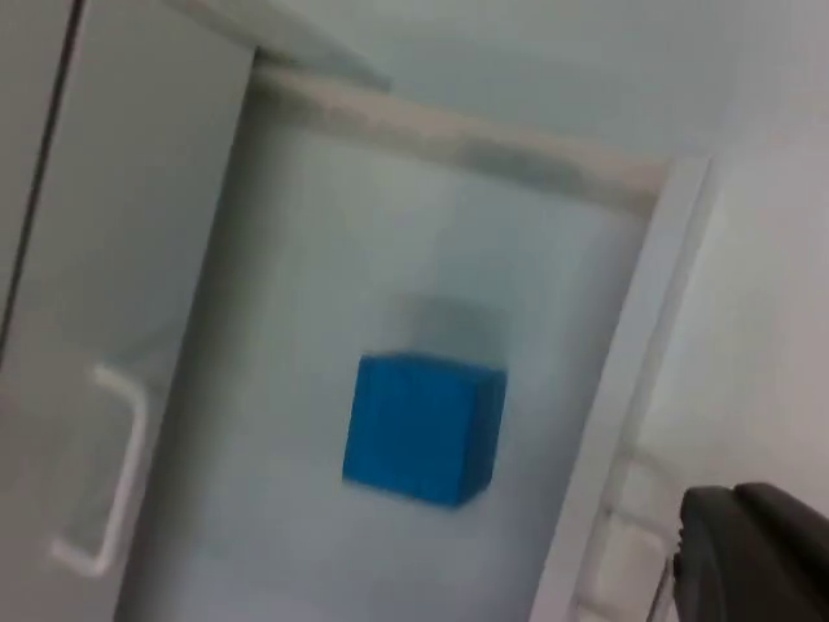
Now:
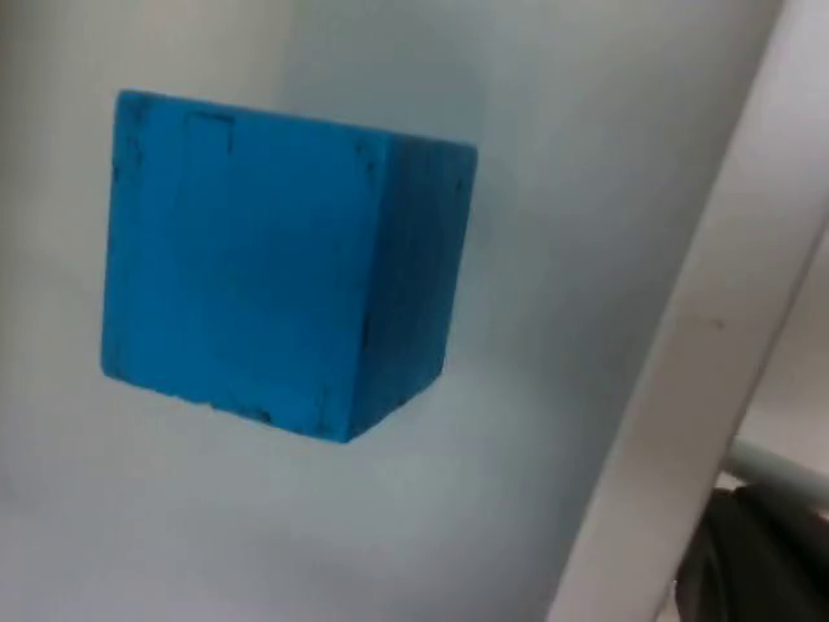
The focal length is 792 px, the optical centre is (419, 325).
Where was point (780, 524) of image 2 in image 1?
on the gripper
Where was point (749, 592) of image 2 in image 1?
on the gripper
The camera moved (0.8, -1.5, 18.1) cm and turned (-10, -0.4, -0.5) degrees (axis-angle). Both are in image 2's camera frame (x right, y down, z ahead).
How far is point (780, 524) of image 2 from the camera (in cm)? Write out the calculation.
In image 1: it moves with the camera, so can't triangulate
Depth ≈ 10.3 cm
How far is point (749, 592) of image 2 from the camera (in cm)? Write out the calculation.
In image 1: it moves with the camera, so can't triangulate
Depth ≈ 8.8 cm
